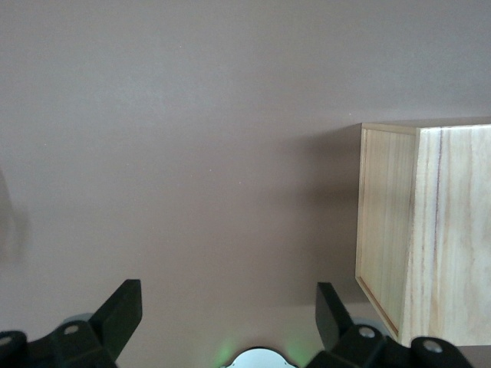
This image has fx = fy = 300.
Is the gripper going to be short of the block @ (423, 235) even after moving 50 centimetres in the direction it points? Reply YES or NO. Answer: NO
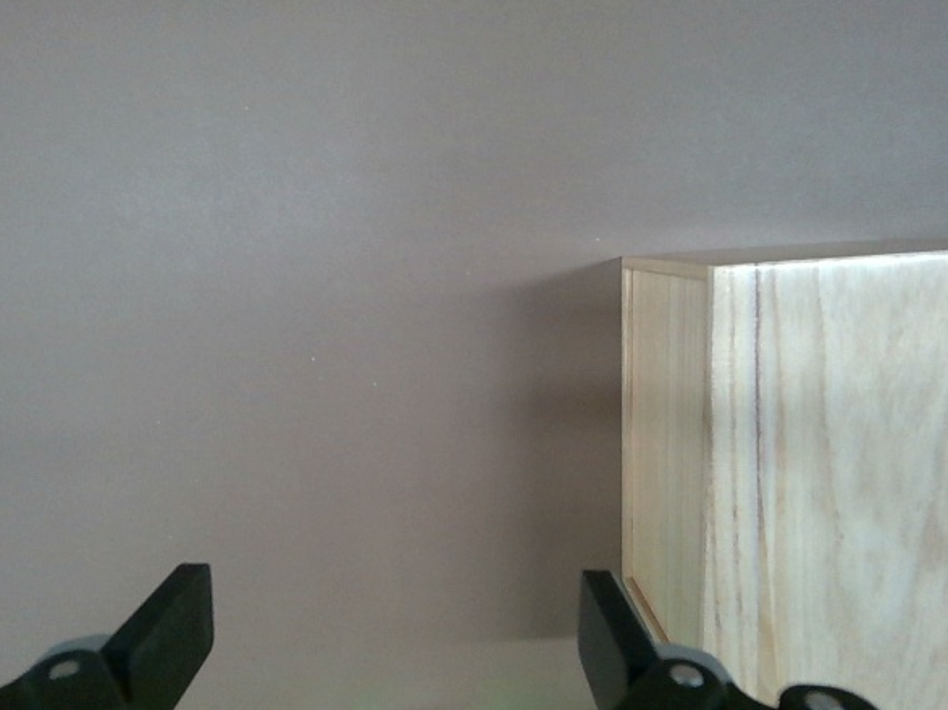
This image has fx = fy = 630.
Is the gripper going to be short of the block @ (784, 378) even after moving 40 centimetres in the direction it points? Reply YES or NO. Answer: NO
